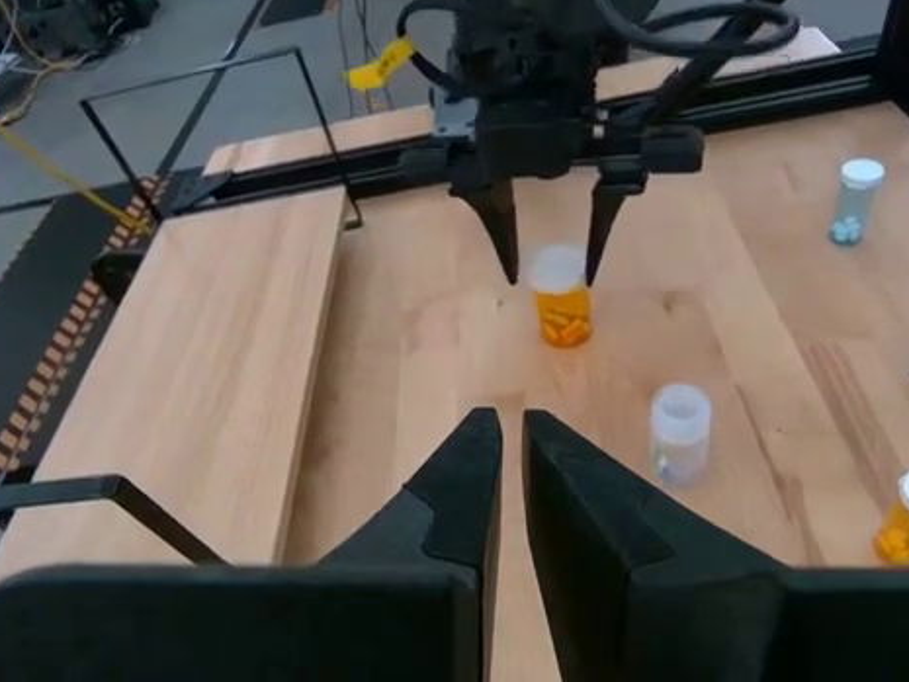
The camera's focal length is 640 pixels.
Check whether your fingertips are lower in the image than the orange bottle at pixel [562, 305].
yes
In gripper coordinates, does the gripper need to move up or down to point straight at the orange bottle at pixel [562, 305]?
down
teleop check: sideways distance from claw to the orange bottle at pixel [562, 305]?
right 6.7 centimetres
